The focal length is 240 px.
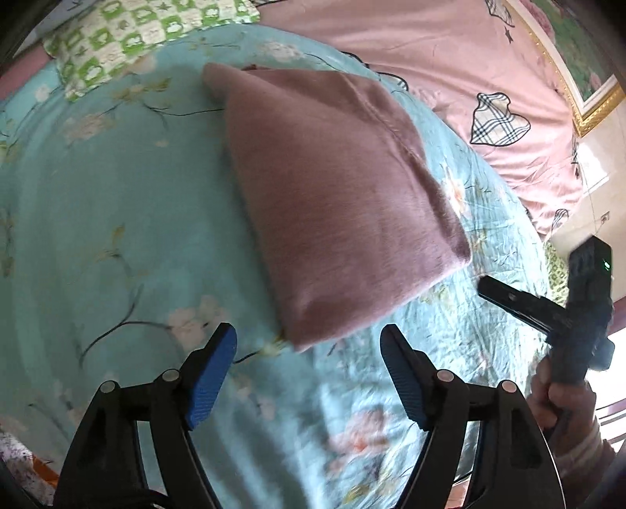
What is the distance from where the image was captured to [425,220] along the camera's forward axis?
231 millimetres

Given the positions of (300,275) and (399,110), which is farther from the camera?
(399,110)

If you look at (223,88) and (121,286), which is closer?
(121,286)

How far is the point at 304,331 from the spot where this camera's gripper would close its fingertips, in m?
0.037

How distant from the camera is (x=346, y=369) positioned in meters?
0.185

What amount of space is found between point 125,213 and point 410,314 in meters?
0.286

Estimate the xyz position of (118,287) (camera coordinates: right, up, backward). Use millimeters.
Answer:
(-139, -18, -136)

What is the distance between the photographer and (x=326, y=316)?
0.167 metres

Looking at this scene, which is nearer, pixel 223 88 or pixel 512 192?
pixel 223 88

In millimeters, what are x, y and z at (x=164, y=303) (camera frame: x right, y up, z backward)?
(-103, -29, -149)

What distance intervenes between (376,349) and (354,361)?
2.5 cm

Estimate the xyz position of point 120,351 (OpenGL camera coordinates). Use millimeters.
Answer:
(-131, -62, -121)

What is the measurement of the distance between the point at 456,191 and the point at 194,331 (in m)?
0.462

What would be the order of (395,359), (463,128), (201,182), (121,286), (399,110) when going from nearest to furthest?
(395,359) → (121,286) → (201,182) → (399,110) → (463,128)

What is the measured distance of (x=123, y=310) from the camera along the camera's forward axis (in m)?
0.132

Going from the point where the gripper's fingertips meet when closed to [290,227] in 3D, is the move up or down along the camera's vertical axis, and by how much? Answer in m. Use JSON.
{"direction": "up", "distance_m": 0.059}

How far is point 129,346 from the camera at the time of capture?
126 mm

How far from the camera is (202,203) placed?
18.7cm

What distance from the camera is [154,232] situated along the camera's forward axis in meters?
0.161

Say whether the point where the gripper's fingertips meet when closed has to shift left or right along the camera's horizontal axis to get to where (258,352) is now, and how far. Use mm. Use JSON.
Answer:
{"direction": "left", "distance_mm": 37}

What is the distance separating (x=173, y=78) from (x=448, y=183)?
47.8 centimetres

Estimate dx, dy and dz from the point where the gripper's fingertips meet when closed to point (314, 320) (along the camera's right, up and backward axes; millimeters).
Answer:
(4, -5, -35)

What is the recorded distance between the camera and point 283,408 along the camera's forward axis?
0.155 meters

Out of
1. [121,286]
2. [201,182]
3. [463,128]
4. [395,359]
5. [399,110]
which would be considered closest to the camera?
[395,359]

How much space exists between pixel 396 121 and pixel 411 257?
182 mm

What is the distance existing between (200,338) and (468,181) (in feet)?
1.774

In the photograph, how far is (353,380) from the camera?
0.184 m
